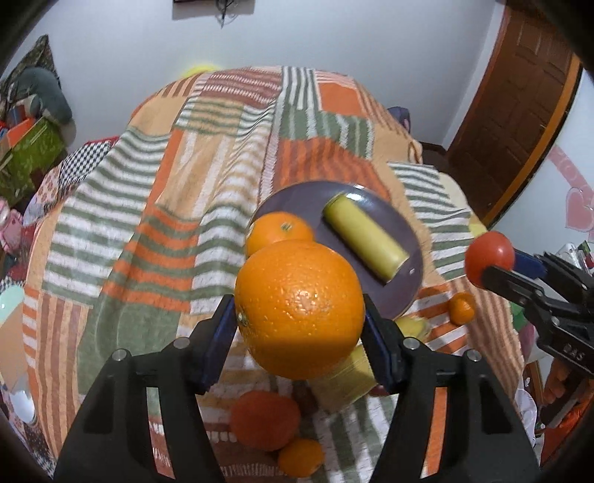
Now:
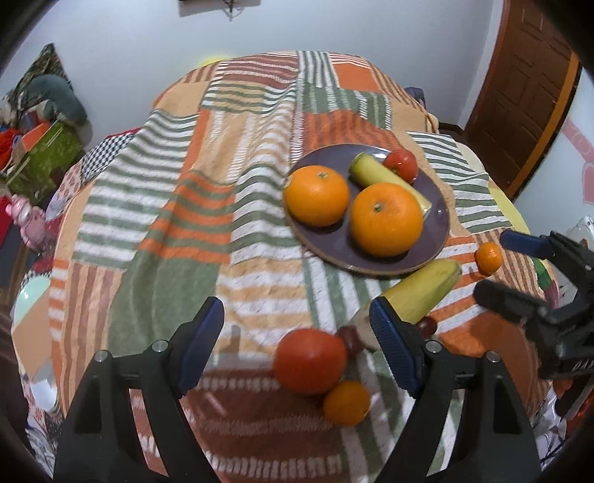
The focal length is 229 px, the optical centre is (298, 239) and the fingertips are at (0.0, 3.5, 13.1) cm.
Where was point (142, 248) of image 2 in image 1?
[105, 290]
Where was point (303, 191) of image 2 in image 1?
[264, 246]
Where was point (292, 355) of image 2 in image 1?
[249, 413]
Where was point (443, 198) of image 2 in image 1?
[418, 244]
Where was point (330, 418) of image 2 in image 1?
[285, 470]
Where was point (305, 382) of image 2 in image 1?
[261, 438]
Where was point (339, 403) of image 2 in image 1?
[292, 460]
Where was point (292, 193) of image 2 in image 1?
[252, 247]
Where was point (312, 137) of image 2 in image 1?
[285, 169]
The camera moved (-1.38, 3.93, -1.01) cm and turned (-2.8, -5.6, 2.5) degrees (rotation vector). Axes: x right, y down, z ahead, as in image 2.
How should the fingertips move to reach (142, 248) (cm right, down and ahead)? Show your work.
Same point in image 1: (105, 290)
Lens distortion: too large to triangulate
Depth ≈ 17.9 cm
Right of the camera ≈ -14.7 cm
Down from the camera ≈ 0.8 cm
From the fingertips = (right, down, depth) - fingertips = (-14.7, 0.8, 17.9) - (0.0, 3.5, 13.1) = (-14.7, -2.7, 4.8) cm
Between the fingers? no
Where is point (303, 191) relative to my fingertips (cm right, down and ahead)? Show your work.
Same point in image 1: (264, 246)
Lens distortion: small
Without the rotation = (264, 246) rotated by (2.8, 5.6, -2.5) degrees = (287, 236)
Disparity in y = 236 - 191 = 45 px
Pixels from centre = 236 - 239 = -3 px
Depth = (focal length · move down - pixels from centre · move ahead) / disparity = (229 · 3.93 - (-3) · (-1.01)) / 45 = (899.97 - 3.03) / 45 = 896.94 / 45 = 19.9 cm
Right of the camera = (x - centre x) · depth / focal length = (303 - 298) · 19.9 / 229 = 0.4 cm
Down from the camera = (y - centre y) · depth / focal length = (191 - 239) · 19.9 / 229 = -4.2 cm
From the fingertips = (right, down, depth) - fingertips = (0.4, -4.2, 19.9) - (0.0, 3.5, 13.1) = (0.4, -7.7, 6.8) cm
Between the fingers? no
